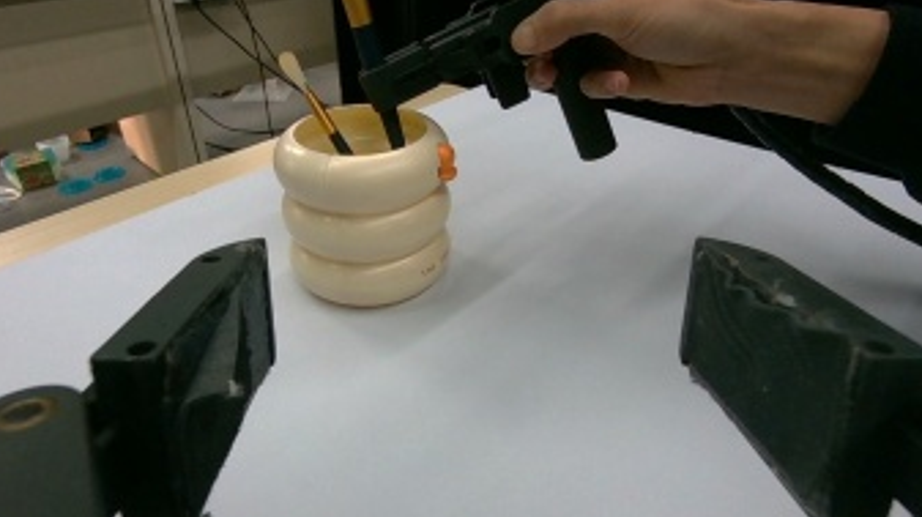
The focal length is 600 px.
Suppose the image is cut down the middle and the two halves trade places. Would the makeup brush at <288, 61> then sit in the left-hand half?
no

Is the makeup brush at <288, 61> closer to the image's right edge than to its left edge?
no

